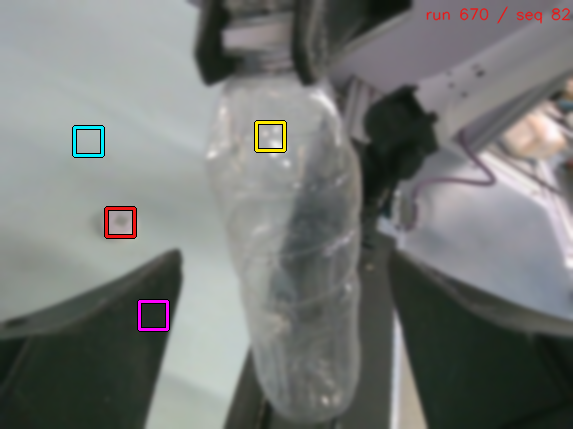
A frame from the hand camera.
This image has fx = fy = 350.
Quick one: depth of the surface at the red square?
Approximately 0.322 meters.
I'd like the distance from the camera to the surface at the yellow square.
Approximately 0.117 meters.
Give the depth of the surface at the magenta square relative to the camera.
Approximately 0.118 meters.
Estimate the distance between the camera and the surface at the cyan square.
Approximately 0.366 meters.
